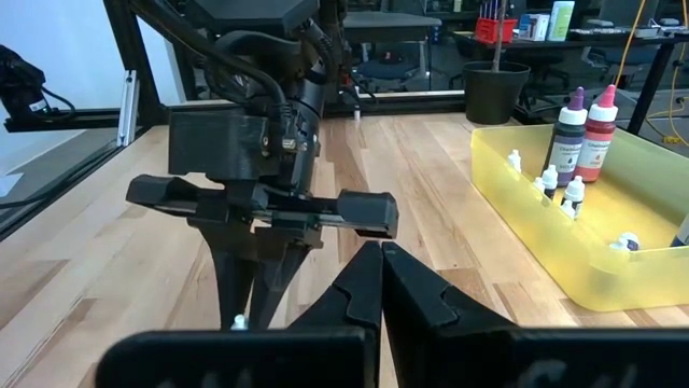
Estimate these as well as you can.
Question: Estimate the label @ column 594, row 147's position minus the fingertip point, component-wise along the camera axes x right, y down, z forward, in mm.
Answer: (294, -79, 319)

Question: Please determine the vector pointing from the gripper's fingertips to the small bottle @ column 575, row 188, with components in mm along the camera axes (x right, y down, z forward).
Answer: (229, -27, 257)

